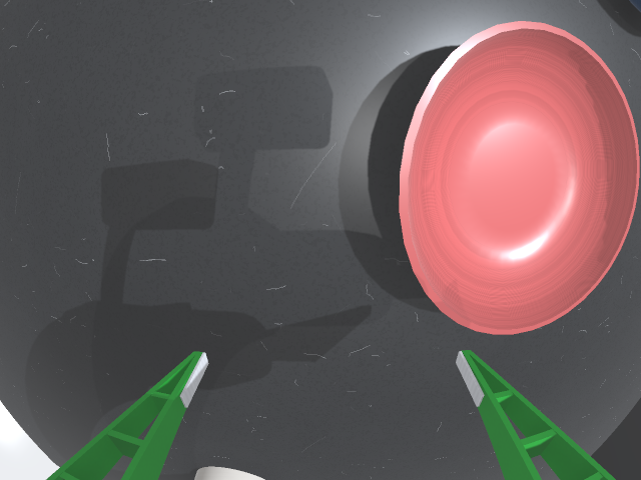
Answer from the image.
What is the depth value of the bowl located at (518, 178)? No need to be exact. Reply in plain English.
I'd estimate 0.12m.
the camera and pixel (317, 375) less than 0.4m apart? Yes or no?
yes
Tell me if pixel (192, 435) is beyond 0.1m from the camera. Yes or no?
yes
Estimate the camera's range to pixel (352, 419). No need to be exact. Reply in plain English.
It's roughly 0.19m from the lens.
